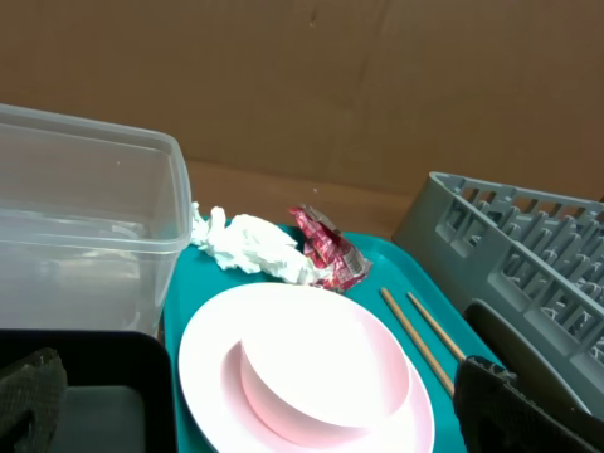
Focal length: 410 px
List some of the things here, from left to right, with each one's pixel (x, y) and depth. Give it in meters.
1. teal tray: [196, 278], 0.380 m
2. pink plate: [210, 350], 0.299 m
3. crumpled white tissue: [252, 244], 0.410 m
4. pink bowl: [321, 371], 0.317 m
5. crumpled red wrapper: [325, 246], 0.427 m

